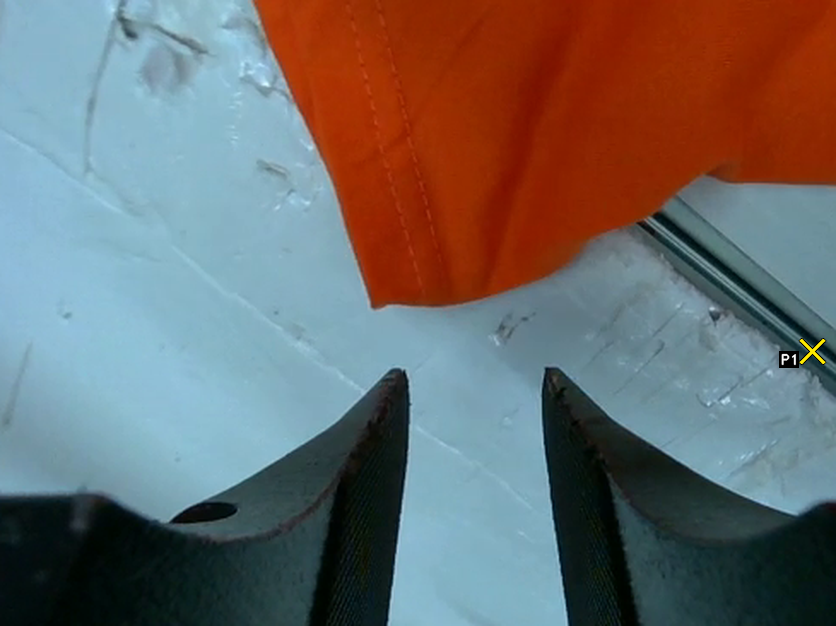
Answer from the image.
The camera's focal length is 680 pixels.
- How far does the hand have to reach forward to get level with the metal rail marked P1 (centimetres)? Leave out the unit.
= 0.9
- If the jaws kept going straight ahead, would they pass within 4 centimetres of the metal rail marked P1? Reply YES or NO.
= NO
